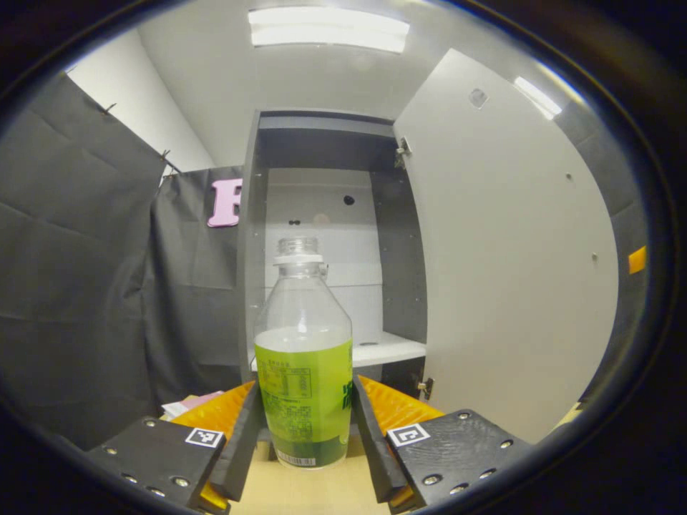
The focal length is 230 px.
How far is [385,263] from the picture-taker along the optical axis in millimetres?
695

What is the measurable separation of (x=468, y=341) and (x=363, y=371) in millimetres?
429

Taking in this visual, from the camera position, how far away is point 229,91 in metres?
1.435

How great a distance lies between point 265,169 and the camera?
2.077 feet

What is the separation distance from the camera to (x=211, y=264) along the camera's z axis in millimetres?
953

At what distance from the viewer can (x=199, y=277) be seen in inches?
35.68

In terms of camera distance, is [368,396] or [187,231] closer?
[368,396]

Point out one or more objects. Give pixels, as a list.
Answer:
- grey cabinet (252, 249)
- clear bottle (305, 358)
- wooden tabletop (301, 493)

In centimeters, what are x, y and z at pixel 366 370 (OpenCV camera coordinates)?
(8.8, 39.9, 64.0)

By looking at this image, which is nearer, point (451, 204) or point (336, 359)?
point (336, 359)

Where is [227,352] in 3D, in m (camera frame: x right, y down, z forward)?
(-0.488, 0.480, 0.821)

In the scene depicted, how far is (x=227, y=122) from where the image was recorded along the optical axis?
1896mm

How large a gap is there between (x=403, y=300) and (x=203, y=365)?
0.894m

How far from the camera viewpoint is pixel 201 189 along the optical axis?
1083 millimetres

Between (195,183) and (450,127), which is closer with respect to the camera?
(450,127)

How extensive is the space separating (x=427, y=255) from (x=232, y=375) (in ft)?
3.080

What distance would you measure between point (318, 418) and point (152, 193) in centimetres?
144.6

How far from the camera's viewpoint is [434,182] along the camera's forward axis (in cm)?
41.4
